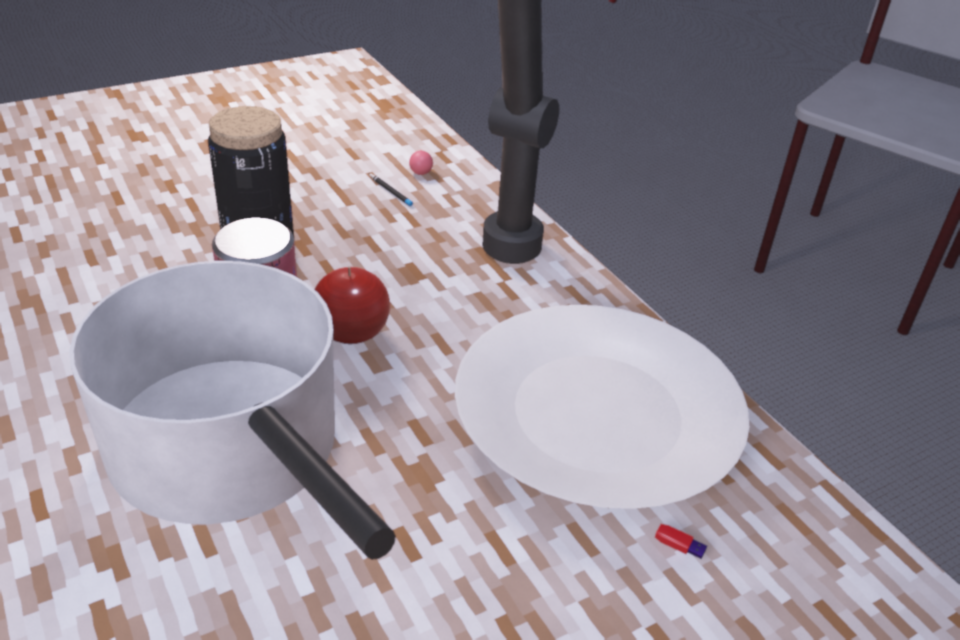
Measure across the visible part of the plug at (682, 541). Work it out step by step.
Actual size ≈ 3.9 cm
Edges: (657, 529), (703, 552)
Size in pixels = sqrt((703 - 657)^2 + (552 - 529)^2) = 51 px
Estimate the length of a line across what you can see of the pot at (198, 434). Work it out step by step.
Actual size ≈ 18.4 cm
Edges: (103, 463), (333, 395)
Size in pixels = sqrt((333 - 103)^2 + (463 - 395)^2) = 240 px
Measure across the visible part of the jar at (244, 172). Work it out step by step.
Actual size ≈ 7.6 cm
Edges: (212, 175), (288, 169)
Size in pixels = sqrt((288 - 212)^2 + (175 - 169)^2) = 76 px
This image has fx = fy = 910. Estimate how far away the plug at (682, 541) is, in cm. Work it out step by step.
Distance from the camera = focal length * actual size / size in pixels = 910 * 3.9 / 51 = 69.6 cm
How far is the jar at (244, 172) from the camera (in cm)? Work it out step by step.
Distance from the camera = focal length * actual size / size in pixels = 910 * 7.6 / 76 = 91.0 cm
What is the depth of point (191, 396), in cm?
82.5
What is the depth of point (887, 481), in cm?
184.0
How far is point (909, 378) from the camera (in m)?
2.095
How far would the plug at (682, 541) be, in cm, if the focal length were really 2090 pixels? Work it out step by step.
Distance from the camera = focal length * actual size / size in pixels = 2090 * 3.9 / 51 = 159.8 cm
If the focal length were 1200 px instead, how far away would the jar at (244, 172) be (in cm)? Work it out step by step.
Distance from the camera = focal length * actual size / size in pixels = 1200 * 7.6 / 76 = 120.0 cm
